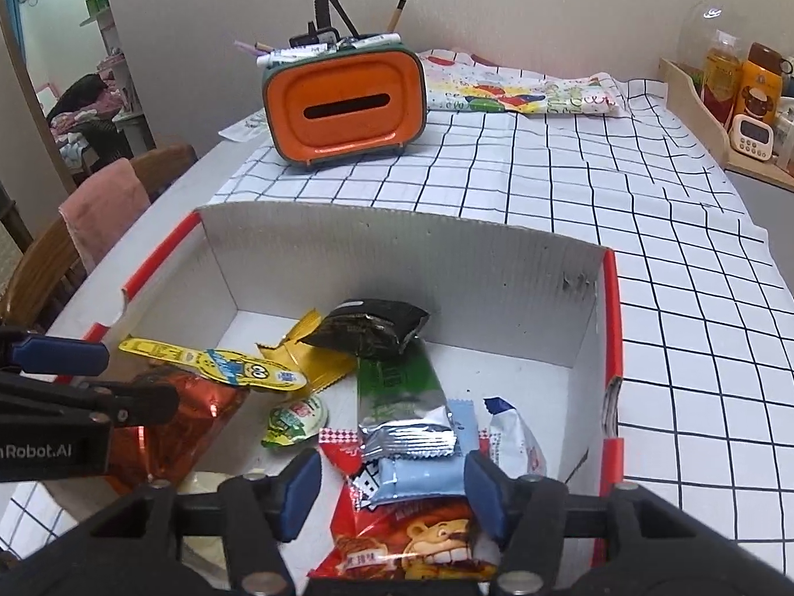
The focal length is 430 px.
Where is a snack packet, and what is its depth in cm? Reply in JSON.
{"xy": [404, 417], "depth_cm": 21.0}
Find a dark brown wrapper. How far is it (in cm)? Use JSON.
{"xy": [145, 453], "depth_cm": 18.2}
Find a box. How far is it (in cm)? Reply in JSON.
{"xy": [524, 306], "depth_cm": 26.3}
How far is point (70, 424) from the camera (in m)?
0.100
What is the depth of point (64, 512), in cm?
25.0
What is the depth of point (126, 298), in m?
0.233
